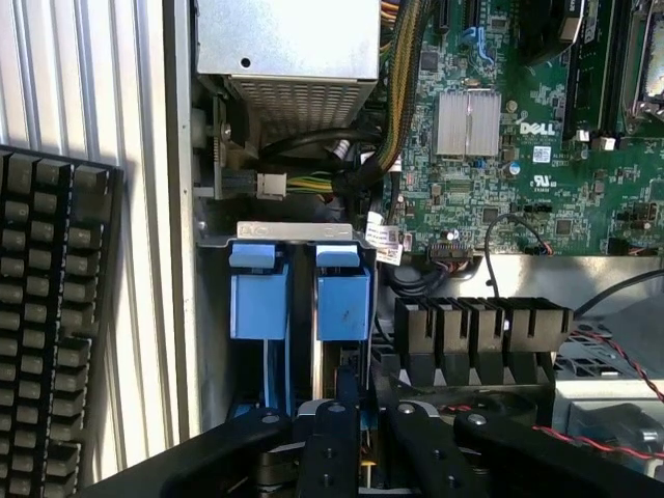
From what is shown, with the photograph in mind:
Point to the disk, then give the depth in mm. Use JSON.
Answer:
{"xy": [342, 302], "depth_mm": 163}

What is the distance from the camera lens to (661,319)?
0.811 ft

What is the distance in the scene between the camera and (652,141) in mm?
302

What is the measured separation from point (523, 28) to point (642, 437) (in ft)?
0.789

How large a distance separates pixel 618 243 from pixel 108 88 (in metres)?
0.397

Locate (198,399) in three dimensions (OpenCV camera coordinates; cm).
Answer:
(-4.9, 5.4, 15.1)

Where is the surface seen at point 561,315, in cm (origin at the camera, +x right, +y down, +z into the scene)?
(13.5, 3.6, 23.7)

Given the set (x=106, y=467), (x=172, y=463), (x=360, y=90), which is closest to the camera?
(x=172, y=463)

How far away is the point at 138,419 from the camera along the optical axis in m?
0.338

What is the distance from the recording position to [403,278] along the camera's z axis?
309 mm

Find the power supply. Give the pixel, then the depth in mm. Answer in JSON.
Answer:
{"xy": [285, 40], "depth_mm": 138}

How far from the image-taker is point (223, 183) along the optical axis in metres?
0.167

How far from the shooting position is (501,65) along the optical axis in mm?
286

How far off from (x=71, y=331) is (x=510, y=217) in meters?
0.332

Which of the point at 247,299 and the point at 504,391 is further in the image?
the point at 504,391

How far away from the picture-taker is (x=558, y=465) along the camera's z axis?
0.081m

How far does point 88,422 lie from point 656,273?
0.426 m

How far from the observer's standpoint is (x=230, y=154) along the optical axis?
0.185 metres

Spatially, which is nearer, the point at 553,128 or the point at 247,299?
the point at 247,299
